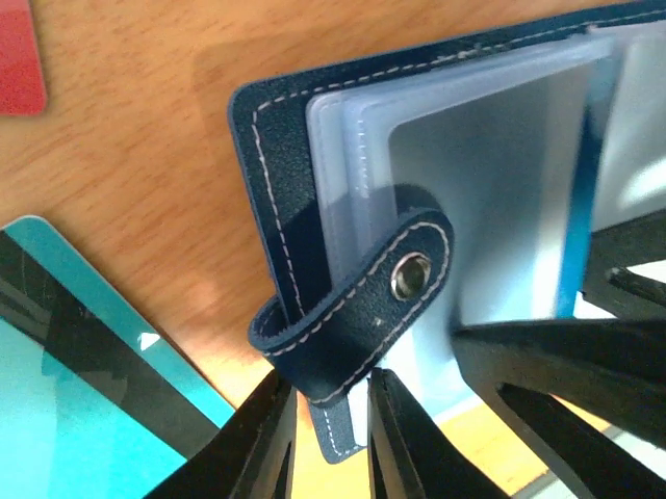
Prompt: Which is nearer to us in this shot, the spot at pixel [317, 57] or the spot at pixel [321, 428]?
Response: The spot at pixel [317, 57]

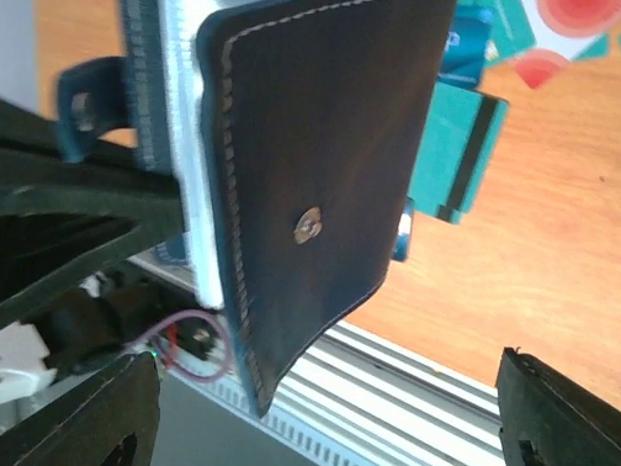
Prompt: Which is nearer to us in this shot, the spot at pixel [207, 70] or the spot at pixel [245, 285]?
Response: The spot at pixel [207, 70]

